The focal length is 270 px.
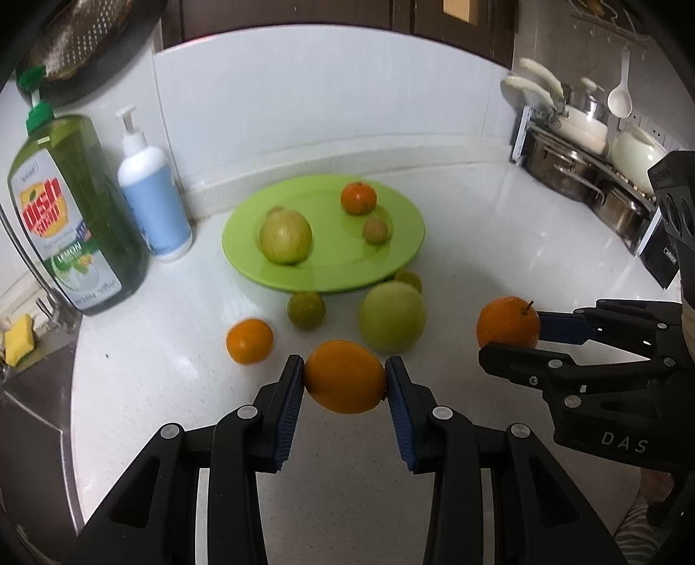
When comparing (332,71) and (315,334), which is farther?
(332,71)

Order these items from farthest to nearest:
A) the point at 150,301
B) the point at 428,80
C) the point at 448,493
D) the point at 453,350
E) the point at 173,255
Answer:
1. the point at 428,80
2. the point at 173,255
3. the point at 150,301
4. the point at 453,350
5. the point at 448,493

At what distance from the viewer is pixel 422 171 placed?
42.5 centimetres

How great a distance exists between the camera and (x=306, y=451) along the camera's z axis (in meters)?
0.146

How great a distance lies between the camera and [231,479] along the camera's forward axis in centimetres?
4.9

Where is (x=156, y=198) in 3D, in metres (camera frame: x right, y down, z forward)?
(-0.189, -0.097, 0.207)

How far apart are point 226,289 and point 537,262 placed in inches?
13.95

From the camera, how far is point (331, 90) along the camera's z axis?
0.289 m

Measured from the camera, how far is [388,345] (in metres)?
0.177

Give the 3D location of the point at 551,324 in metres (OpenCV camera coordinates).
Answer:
(0.128, 0.018, 0.127)

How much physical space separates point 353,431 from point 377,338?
0.064 meters

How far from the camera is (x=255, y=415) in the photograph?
76 millimetres

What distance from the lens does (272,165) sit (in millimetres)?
333

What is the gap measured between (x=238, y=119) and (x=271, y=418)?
34.3 centimetres

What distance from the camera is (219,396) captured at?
0.551ft

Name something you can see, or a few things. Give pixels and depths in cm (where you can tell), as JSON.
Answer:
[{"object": "rack", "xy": [577, 147]}, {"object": "large green fruit", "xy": [392, 316], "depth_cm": 17.1}, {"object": "white pump bottle", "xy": [152, 195], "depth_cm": 20.2}, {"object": "green dish soap bottle", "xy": [73, 208]}, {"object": "green plate", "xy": [391, 257], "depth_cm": 24.3}, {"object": "yellow-green apple", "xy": [285, 237], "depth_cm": 22.1}]

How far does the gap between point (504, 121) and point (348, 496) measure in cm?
73.0
